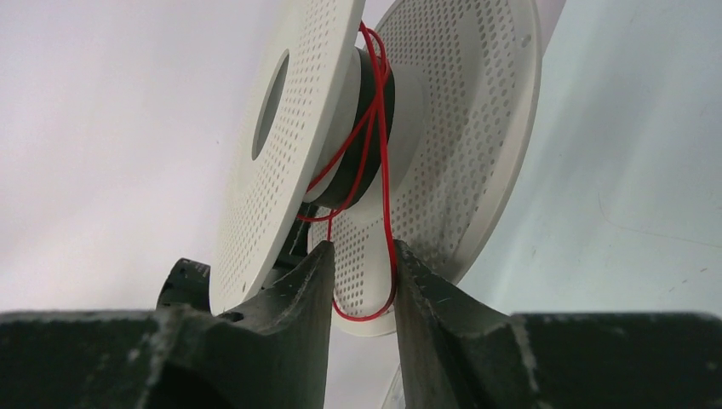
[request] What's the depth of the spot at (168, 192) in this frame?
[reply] I'd say 24.2 inches.
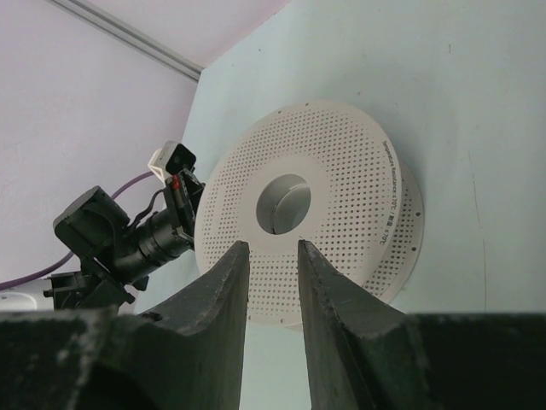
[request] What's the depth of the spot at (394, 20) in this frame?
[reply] I'd say 16.0 inches.
